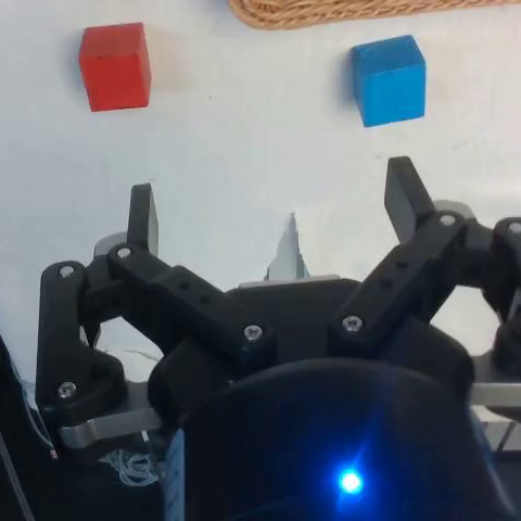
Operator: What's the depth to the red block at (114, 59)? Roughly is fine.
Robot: 52 cm
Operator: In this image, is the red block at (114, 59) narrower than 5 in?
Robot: yep
